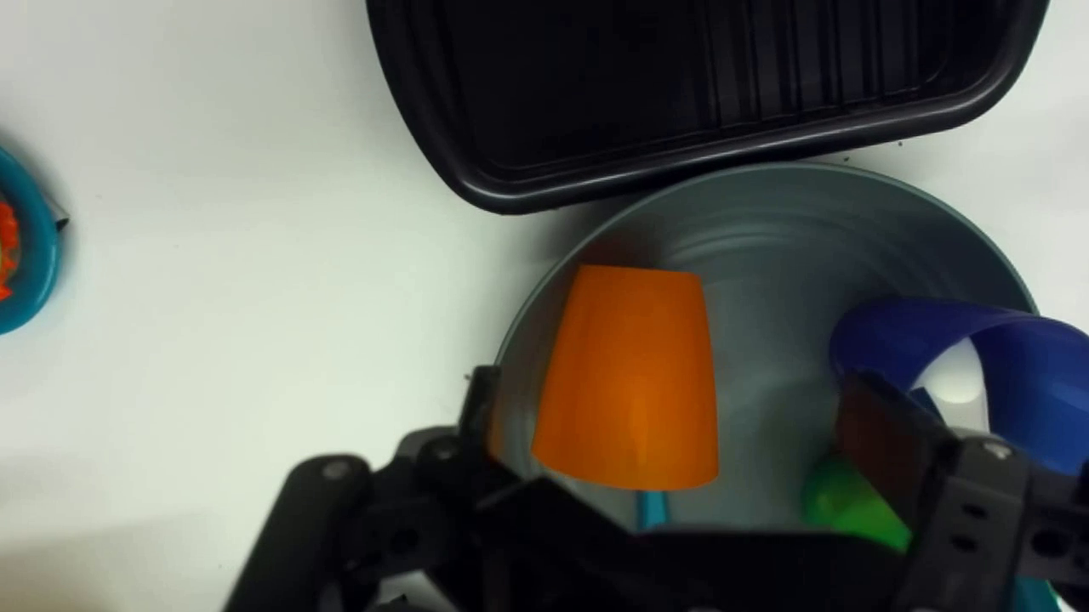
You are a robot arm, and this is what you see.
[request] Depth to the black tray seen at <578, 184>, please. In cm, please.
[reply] Depth: 24.9cm.
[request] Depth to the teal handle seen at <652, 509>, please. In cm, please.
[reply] Depth: 31.7cm.
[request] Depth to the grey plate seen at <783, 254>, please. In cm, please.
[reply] Depth: 27.9cm.
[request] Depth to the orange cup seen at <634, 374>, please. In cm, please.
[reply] Depth: 23.0cm.
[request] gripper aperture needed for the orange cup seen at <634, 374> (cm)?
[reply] Around 6.6cm, I'd say.
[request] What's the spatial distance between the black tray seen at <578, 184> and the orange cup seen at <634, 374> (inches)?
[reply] Somewhere around 3.1in.
